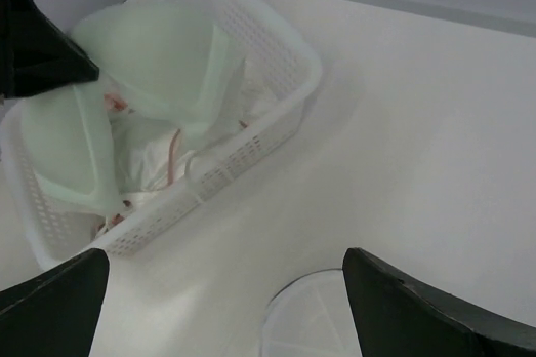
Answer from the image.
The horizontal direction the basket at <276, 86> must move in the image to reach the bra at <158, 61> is left.
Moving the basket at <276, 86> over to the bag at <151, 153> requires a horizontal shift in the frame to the left.
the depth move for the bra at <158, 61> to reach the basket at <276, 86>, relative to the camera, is farther
